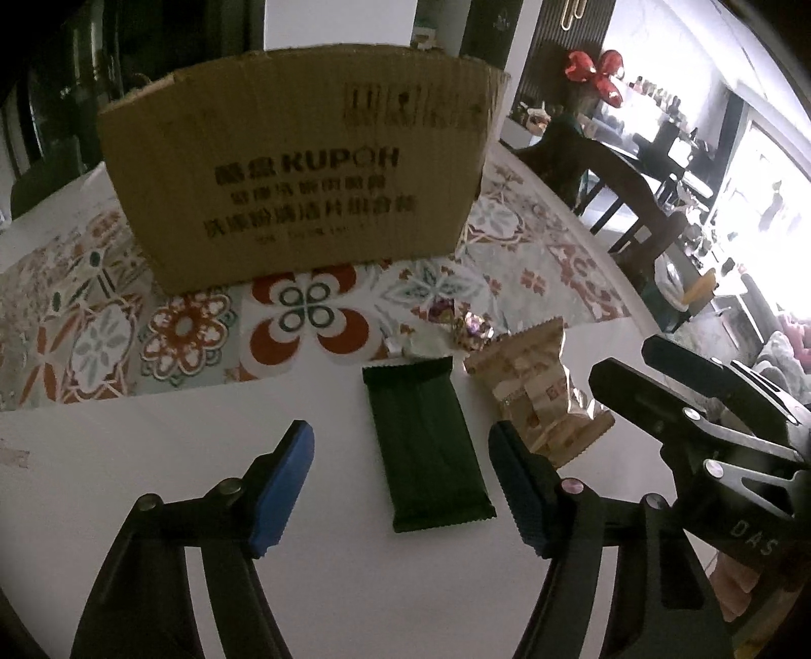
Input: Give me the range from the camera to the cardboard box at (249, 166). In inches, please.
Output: About 5.1 in
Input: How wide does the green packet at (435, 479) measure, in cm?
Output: About 4.7 cm
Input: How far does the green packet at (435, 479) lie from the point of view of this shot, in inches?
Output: About 5.6 in
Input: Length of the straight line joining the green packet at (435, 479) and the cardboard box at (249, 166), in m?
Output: About 0.188 m
